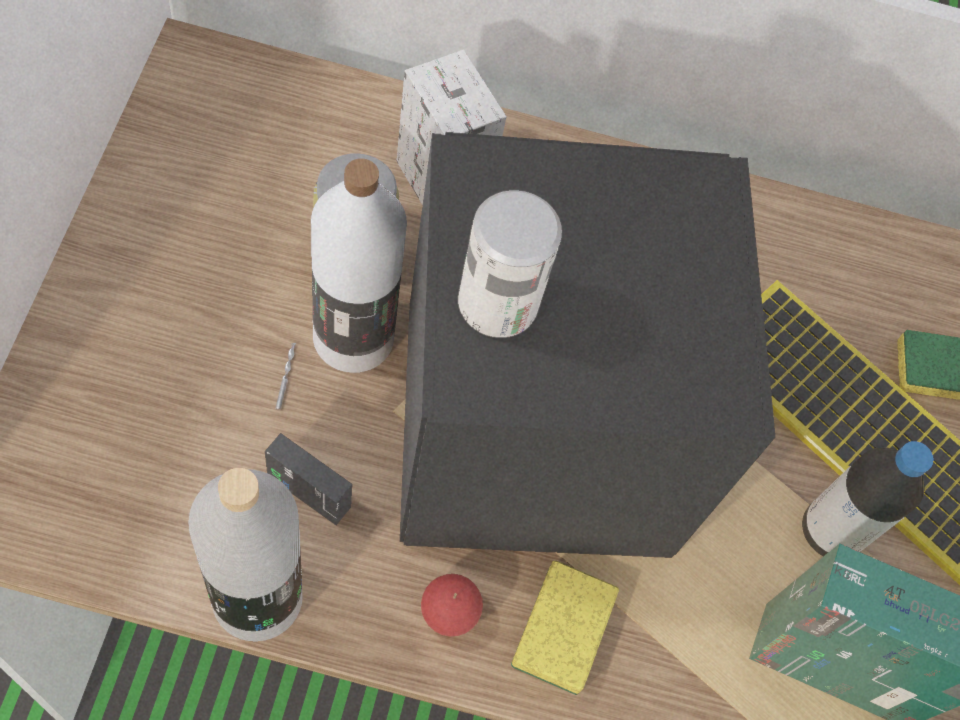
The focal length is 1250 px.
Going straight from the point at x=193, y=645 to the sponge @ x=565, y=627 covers 1.02 metres.
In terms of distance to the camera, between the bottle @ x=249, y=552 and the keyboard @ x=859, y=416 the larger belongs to the keyboard.
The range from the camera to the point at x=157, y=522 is 1.24 metres.
